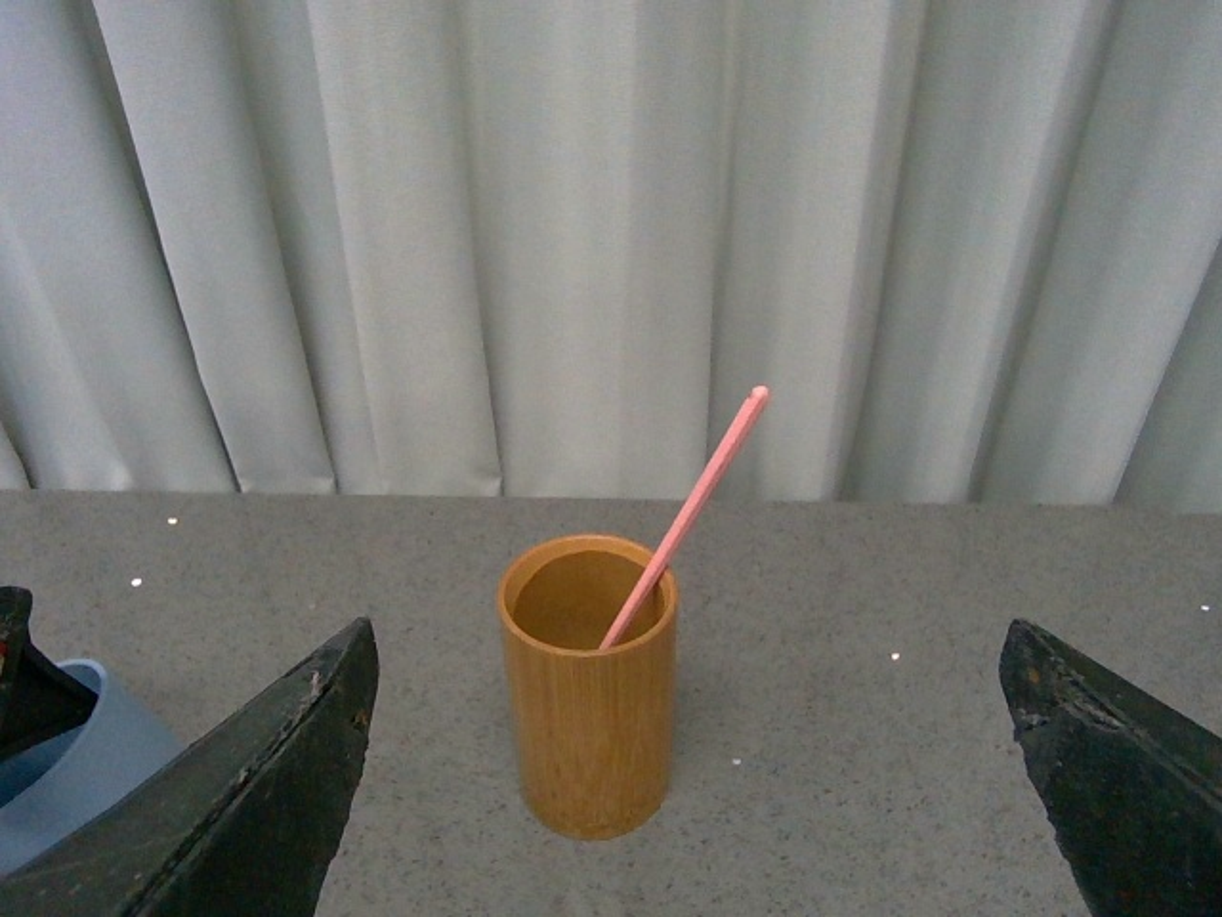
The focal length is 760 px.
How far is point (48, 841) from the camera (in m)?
0.29
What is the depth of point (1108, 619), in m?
0.51
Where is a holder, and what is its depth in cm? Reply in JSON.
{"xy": [587, 726], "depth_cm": 33.4}
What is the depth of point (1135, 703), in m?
0.08
